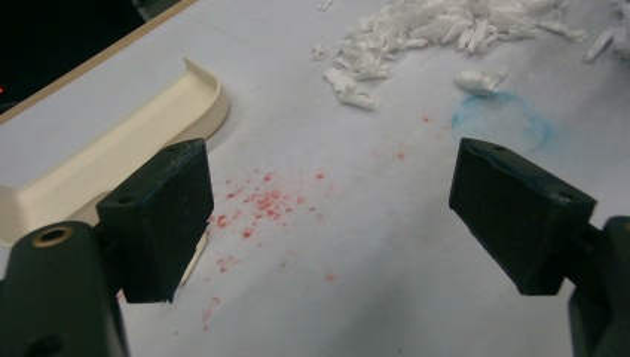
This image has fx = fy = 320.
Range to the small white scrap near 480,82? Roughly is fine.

around 18 cm

